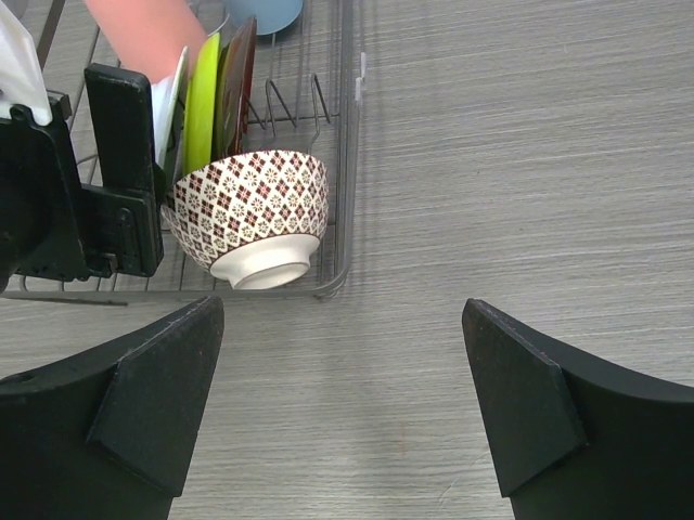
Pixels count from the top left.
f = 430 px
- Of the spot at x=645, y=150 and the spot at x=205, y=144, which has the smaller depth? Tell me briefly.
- Going with the spot at x=205, y=144.
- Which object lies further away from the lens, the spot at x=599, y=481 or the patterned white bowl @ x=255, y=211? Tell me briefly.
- the patterned white bowl @ x=255, y=211
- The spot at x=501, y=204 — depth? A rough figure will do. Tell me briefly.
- Close to 14 inches.
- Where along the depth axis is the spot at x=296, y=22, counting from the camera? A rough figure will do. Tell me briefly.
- The camera is 18 inches from the spot at x=296, y=22.
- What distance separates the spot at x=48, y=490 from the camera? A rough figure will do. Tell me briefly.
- Its depth is about 3 inches.
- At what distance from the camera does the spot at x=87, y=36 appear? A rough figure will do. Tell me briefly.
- About 19 inches from the camera.
